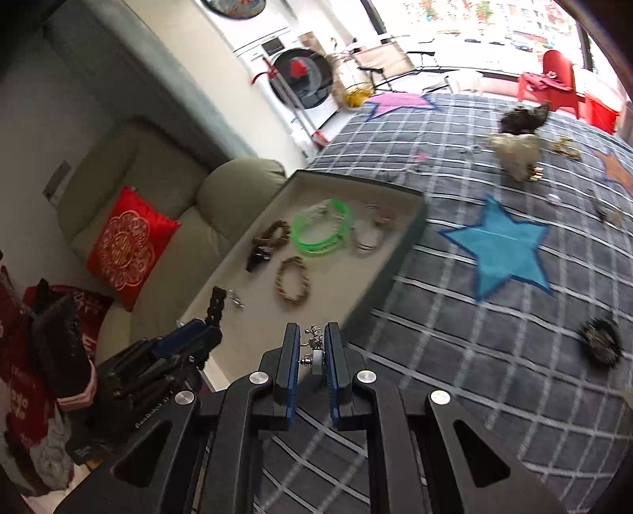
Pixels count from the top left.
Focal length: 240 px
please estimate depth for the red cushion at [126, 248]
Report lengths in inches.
29.7 in
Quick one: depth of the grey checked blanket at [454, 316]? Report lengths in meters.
0.183 m
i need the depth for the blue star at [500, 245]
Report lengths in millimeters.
187 mm
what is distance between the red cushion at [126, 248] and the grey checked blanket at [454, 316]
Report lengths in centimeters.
102.4 cm
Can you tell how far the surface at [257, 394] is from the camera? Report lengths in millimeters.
72 mm
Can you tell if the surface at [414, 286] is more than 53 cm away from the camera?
no
